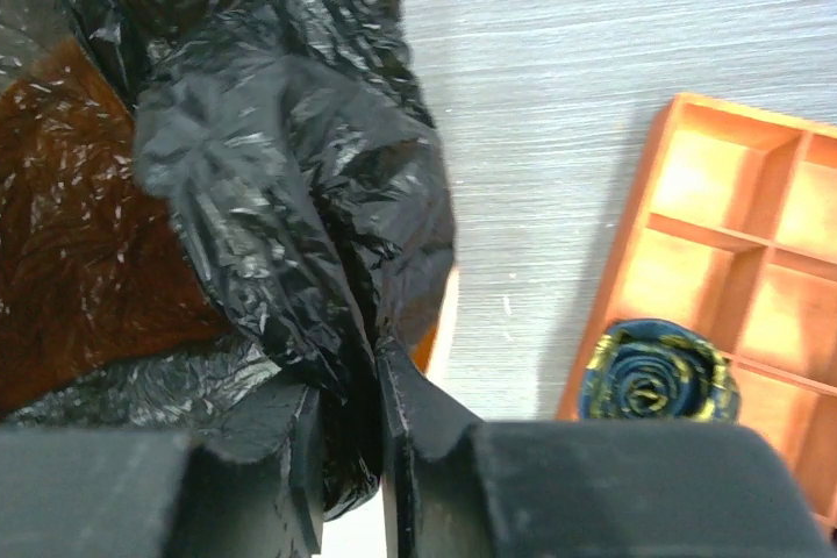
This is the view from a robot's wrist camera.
(1) Does a rightward nudge carry the orange tray seen at (736,256) away from the centre or toward the centre of the image?
Solution: Away from the centre
(2) Starting at the middle of the photo, does the path to the trash bag seen at (250,107) head towards or away from the right border?
Solution: Away from
